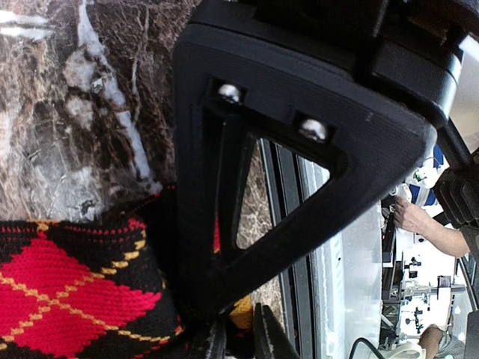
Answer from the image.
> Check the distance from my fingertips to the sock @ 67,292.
6.5 cm.
